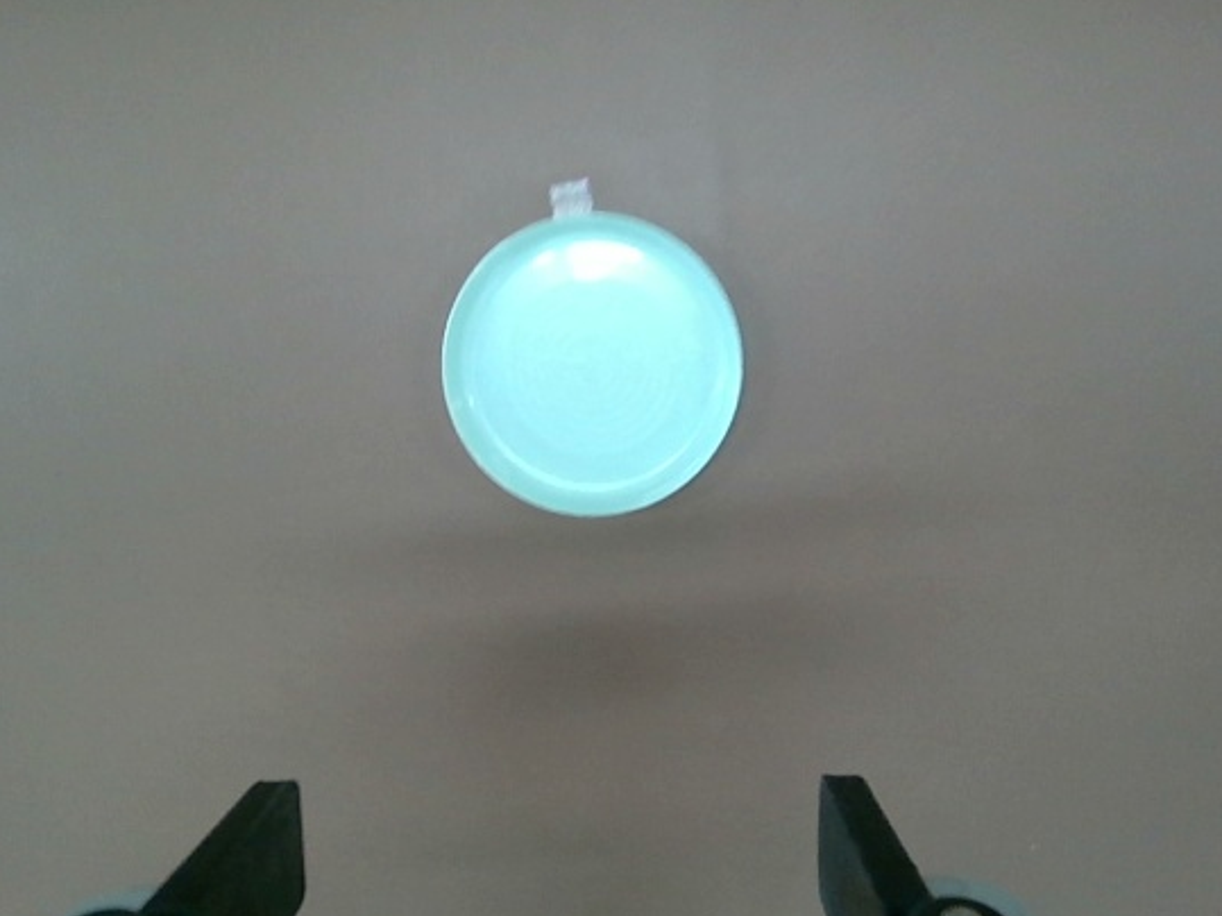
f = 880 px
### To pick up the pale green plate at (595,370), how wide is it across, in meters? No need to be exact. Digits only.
0.19

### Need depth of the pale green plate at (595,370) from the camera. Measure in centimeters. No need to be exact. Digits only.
55

